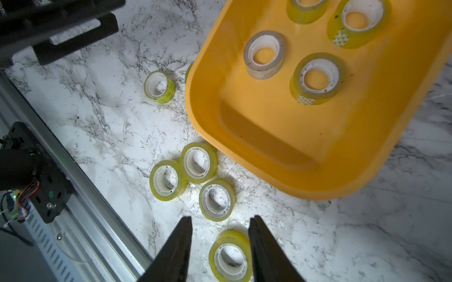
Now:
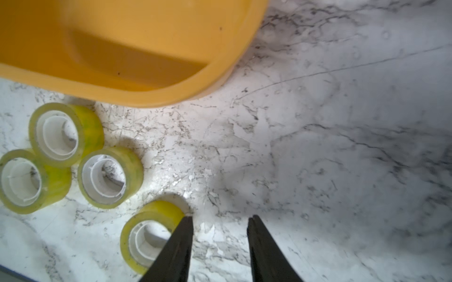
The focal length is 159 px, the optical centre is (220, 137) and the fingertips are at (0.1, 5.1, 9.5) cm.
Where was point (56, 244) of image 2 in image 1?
[160, 224]
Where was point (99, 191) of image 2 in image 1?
[207, 205]
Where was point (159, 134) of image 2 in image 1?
[254, 183]
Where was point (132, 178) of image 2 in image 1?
[231, 207]
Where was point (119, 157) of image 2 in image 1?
[228, 190]
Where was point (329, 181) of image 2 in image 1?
[379, 275]
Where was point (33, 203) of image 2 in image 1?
[167, 196]
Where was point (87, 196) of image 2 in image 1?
[201, 206]
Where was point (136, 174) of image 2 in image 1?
[233, 205]
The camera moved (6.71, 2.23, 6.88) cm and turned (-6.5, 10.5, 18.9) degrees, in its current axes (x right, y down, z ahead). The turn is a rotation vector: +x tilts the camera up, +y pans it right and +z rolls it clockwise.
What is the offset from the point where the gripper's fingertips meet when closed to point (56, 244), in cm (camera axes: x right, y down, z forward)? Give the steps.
In image 1: (160, 224)
Lens distortion: small
With the camera's turn undone = (160, 224) rotated by (6.5, -10.5, -18.9) degrees = (160, 226)
Shift in x = 160 - 56 = 104 px
Pixels from centre = 160 - 220 = -60 px
Depth = (focal length * move right - pixels from centre * move ahead) / shift = (159 * 6.71 - (-60) * 6.88) / 104 = (1066.89 - (-412.8)) / 104 = 1479.69 / 104 = 14.2 cm
Right of the camera: about -14.8 cm
Down from the camera: about 9.0 cm
Offset = (right, down, depth) - fingertips = (-14.8, 9.0, 14.2) - (0.1, 5.1, 9.5) = (-14.9, 3.9, 4.7) cm
Would closing now pinch that exact spot? no
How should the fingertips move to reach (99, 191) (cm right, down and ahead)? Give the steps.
In image 1: (207, 205)
Lens distortion: small
With the camera's turn undone = (207, 205) rotated by (6.5, -10.5, -18.9) degrees = (198, 191)
Shift in x = 198 - 99 = 99 px
Pixels from centre = 198 - 220 = -22 px
Depth = (focal length * move right - pixels from centre * move ahead) / shift = (159 * 6.71 - (-22) * 6.88) / 99 = (1066.89 - (-151.36)) / 99 = 1218.25 / 99 = 12.3 cm
Right of the camera: about -9.4 cm
Down from the camera: about 3.9 cm
Offset = (right, down, depth) - fingertips = (-9.4, 3.9, 12.3) - (0.1, 5.1, 9.5) = (-9.5, -1.2, 2.8) cm
Would closing now pinch that exact spot? no
